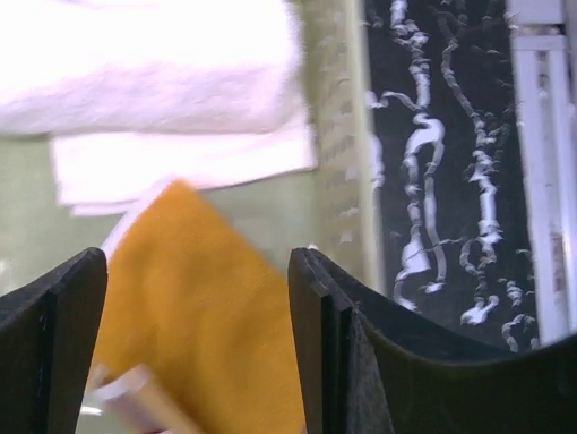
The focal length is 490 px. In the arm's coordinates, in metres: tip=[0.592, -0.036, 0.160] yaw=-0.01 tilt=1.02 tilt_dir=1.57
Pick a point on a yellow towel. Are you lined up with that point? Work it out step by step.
Yellow towel: pixel (194, 323)
Going straight down, the gripper lands at: (206, 262)
Offset right in the picture: about -0.006 m
Offset up in the picture: about -0.028 m
Picture right, in the arm's axes = (cos(yaw), sin(yaw)) = (cos(-0.01), sin(-0.01)) = (1.000, -0.010)
Picture up, in the arm's axes = (-sin(yaw), cos(yaw)) = (0.010, 1.000)
Move = offset right * picture right + offset up * picture up = -0.006 * (1.000, -0.010) + (-0.028) * (0.010, 1.000) = (-0.006, -0.028) m
Target = tip + move = (0.592, -0.036) + (-0.006, -0.028) = (0.586, -0.064) m
Distance to move = sqrt((-0.006)^2 + (-0.028)^2) = 0.029 m
Lined up (within 0.02 m)? 0.029 >= 0.02, so no
